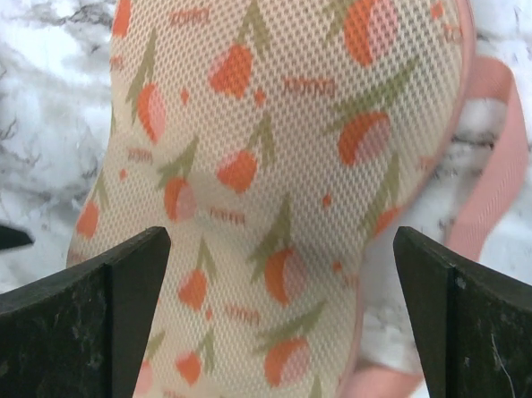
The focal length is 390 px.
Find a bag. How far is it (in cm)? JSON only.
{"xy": [297, 78], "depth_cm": 14.4}
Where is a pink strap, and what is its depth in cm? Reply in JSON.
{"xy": [376, 380], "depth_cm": 22.4}
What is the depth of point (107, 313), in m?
0.10
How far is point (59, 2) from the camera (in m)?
0.25
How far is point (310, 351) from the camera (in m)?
0.19
